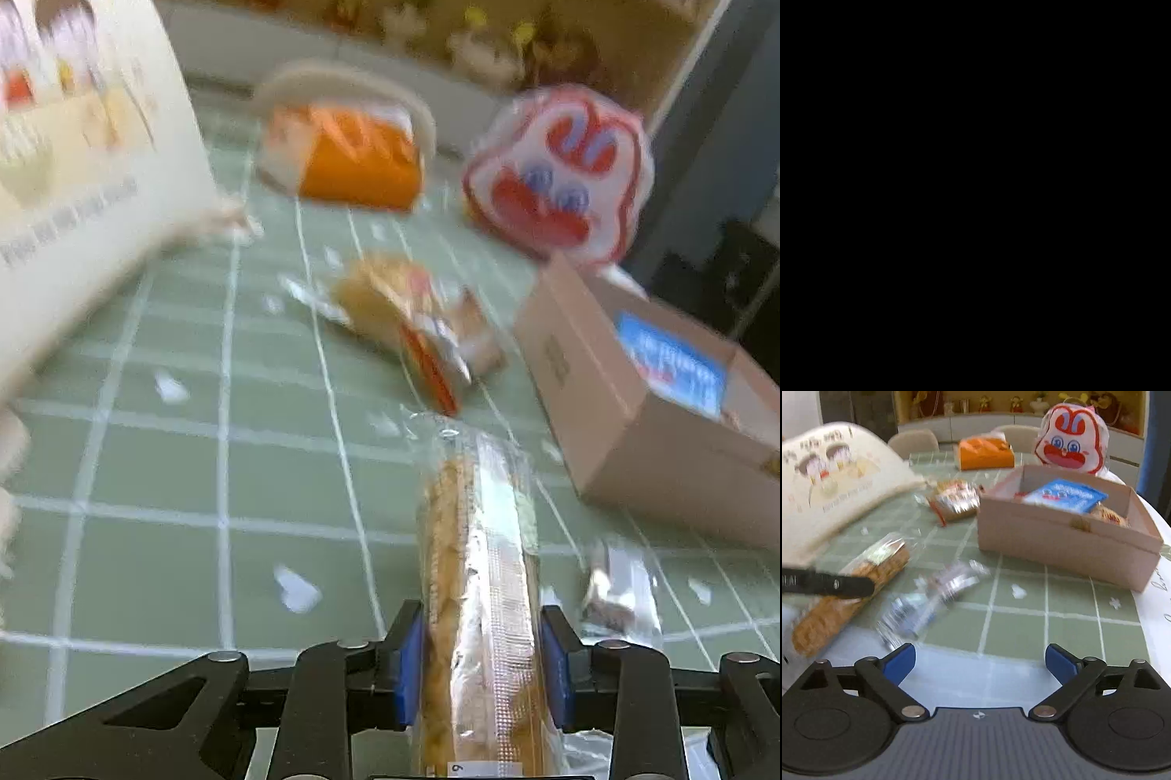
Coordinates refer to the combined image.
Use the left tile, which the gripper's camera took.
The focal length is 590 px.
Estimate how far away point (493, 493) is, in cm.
16.0
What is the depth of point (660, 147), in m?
2.843
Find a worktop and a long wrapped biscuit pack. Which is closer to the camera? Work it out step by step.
Worktop: pixel (178, 460), depth ≈ 19.8 cm
Long wrapped biscuit pack: pixel (480, 585), depth ≈ 13.8 cm
Comparison: 13.8 < 19.8
Closer: long wrapped biscuit pack
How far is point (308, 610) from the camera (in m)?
0.179
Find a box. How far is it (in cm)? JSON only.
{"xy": [672, 422], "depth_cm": 27.8}
